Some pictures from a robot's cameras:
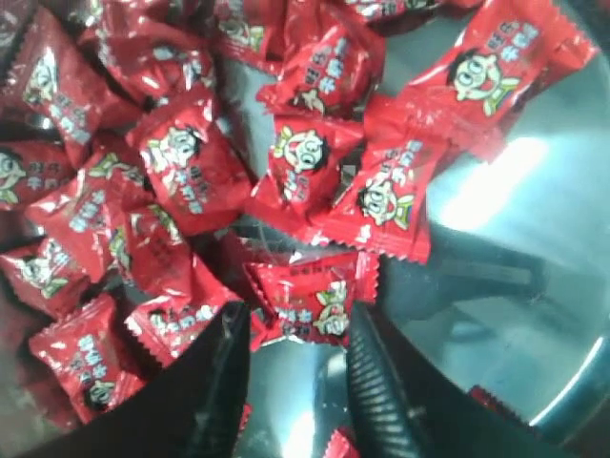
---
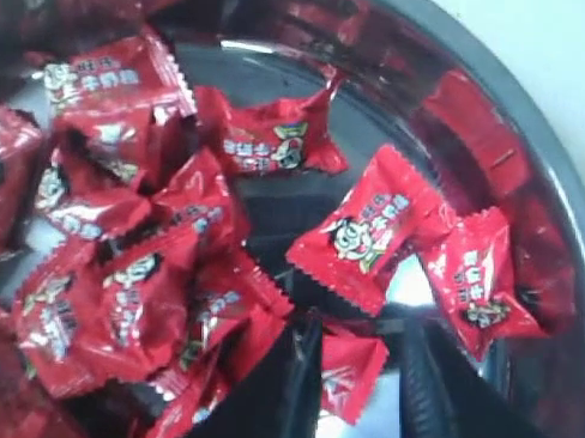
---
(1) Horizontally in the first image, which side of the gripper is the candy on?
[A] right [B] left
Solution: B
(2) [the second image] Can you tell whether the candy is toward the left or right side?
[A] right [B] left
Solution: A
